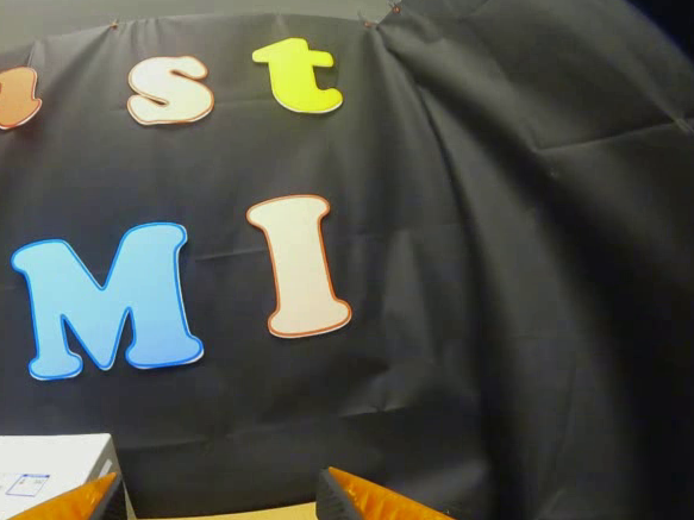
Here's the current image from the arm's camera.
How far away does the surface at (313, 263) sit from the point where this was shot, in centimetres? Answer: Approximately 76.4cm.
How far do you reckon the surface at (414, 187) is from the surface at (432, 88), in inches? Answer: Approximately 11.9in.
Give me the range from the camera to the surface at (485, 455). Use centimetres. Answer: Approximately 72.0cm.
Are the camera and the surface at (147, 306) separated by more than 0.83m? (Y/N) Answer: N.
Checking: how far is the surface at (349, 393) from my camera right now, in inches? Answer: Approximately 28.9in.
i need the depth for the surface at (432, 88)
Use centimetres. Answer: Approximately 84.6cm.
